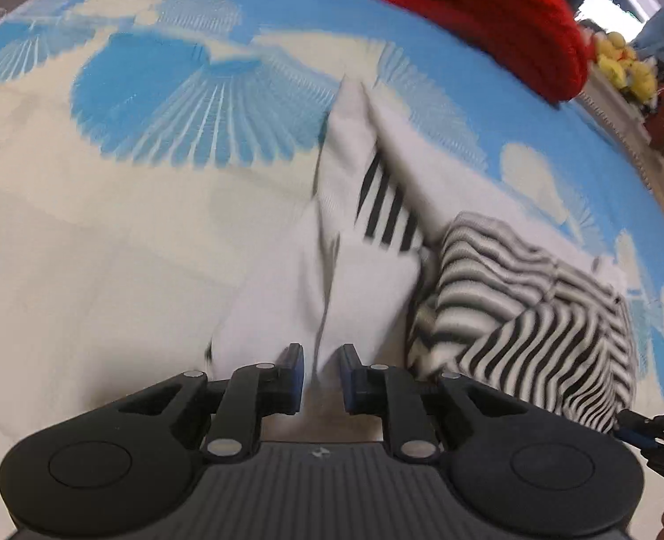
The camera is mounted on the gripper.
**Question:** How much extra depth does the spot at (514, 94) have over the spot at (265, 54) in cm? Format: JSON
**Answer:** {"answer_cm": 21.6}

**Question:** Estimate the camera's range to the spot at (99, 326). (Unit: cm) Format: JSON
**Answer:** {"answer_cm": 14.1}

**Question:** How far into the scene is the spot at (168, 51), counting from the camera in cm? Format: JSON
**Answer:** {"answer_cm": 23.4}

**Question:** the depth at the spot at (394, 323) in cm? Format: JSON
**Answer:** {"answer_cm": 18.4}

